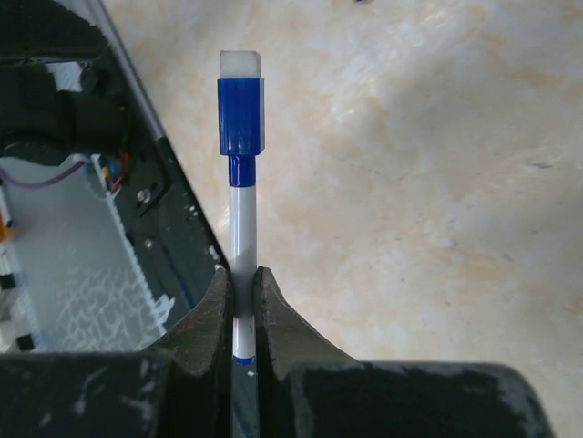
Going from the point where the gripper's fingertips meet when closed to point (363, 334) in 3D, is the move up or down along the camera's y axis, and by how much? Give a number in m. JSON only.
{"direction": "down", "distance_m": 0.058}

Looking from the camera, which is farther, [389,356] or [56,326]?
[56,326]

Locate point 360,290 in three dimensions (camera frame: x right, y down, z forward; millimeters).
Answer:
(46, 49, 273)

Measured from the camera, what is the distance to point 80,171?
48.5cm

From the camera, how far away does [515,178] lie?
0.213 meters

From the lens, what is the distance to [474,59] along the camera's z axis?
0.218m

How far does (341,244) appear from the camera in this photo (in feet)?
0.914

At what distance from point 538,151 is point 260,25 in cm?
20.8

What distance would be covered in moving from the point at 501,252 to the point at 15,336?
78.9cm

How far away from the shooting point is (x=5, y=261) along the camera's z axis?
27.21 inches

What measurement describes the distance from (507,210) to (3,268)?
2.726 feet

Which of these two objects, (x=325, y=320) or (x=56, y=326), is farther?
(x=56, y=326)

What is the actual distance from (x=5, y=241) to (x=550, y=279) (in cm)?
81.0

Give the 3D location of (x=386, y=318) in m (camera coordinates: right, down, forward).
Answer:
(0.062, 0.065, 0.264)

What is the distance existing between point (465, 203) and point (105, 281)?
0.418m

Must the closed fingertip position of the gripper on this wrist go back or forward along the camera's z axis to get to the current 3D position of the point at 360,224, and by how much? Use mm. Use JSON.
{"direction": "forward", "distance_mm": 120}

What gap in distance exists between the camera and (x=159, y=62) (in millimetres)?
377

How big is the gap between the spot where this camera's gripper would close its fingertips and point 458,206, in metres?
0.141

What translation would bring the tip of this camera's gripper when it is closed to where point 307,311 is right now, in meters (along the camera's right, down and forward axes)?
(0.028, 0.049, 0.154)

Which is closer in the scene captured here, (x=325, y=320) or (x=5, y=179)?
(x=325, y=320)

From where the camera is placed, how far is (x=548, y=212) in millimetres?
206

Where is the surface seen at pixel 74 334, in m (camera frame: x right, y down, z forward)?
(-0.315, 0.167, 0.542)

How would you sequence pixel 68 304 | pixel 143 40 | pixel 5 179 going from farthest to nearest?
pixel 5 179
pixel 68 304
pixel 143 40

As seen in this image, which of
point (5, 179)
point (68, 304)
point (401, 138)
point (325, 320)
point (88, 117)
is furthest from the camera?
point (5, 179)

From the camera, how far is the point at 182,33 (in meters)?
0.354

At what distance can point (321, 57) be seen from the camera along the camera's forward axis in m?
0.272

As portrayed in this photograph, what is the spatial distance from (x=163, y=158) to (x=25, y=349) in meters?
0.502
